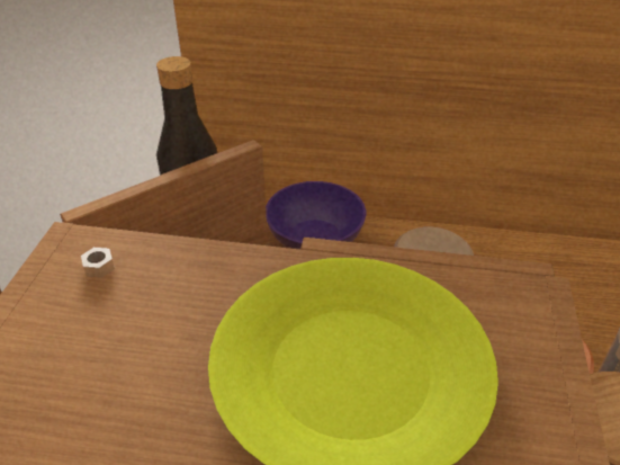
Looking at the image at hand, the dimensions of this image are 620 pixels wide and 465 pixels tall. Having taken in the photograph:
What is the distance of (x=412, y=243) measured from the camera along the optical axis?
66.4 cm

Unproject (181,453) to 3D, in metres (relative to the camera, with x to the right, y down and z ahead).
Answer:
(-0.068, 0.117, 0.328)

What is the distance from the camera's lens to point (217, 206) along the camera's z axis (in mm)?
563

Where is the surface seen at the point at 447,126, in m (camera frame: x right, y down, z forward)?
(0.203, -0.156, 0.912)

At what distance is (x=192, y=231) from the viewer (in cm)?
56.1

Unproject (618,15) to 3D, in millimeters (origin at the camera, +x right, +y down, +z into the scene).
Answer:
(388, -273, 776)

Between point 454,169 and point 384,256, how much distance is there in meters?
0.552

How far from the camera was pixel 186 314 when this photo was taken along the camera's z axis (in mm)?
403

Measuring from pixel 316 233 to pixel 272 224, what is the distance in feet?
0.180

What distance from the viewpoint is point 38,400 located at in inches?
13.90

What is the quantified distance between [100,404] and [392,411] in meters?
0.165

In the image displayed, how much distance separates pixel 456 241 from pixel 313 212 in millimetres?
176

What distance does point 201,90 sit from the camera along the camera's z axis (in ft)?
3.064

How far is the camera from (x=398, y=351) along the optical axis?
1.231ft

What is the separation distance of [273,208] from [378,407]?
0.399m

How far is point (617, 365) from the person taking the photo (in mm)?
477

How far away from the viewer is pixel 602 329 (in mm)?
619
